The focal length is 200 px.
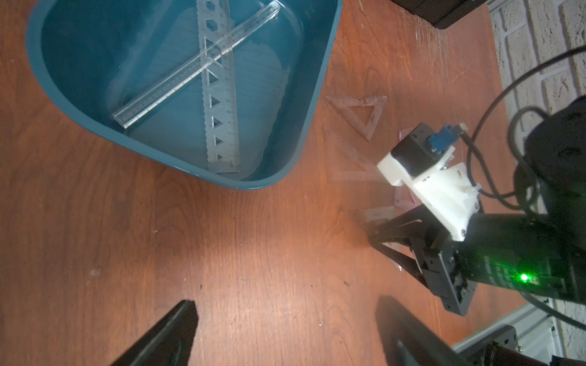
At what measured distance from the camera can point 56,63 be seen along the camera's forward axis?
0.115m

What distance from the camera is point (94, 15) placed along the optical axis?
13.5 centimetres

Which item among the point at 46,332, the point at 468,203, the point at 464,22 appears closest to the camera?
the point at 46,332

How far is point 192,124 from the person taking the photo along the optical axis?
0.190m

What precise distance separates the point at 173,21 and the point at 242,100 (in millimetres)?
90

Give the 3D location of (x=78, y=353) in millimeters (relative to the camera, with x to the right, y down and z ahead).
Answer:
(-149, 111, 144)

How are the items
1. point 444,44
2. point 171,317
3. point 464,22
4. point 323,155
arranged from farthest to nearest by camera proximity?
point 464,22 → point 444,44 → point 323,155 → point 171,317

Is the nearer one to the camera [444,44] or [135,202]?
[135,202]

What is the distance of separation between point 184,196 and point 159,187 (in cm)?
2.0

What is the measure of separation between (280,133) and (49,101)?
0.180 meters

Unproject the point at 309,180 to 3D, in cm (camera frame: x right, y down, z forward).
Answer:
(2.3, -0.6, 24.2)

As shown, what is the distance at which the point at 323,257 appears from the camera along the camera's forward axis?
0.238 metres

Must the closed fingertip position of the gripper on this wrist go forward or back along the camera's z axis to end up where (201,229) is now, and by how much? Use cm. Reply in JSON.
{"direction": "forward", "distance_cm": 9.2}

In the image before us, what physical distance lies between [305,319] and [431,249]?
5.58 inches

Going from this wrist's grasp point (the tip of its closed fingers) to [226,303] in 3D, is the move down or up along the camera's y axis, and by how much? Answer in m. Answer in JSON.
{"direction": "down", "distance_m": 0.050}

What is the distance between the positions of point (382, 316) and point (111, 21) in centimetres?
24.7

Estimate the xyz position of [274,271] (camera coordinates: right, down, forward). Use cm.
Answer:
(-1.5, 8.2, 21.2)

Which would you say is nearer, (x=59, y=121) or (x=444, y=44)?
(x=59, y=121)

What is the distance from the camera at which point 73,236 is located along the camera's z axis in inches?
5.92

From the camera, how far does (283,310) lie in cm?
21.1

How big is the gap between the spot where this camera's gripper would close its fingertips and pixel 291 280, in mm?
131

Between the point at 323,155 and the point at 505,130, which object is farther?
the point at 505,130

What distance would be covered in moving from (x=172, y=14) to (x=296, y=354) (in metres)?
0.338

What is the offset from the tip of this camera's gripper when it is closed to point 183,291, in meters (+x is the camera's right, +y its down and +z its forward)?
(-0.091, 0.034, 0.081)

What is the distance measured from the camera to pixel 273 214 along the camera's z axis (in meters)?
0.219

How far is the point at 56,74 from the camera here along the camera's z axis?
11.3 centimetres

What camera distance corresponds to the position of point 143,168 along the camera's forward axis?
174mm
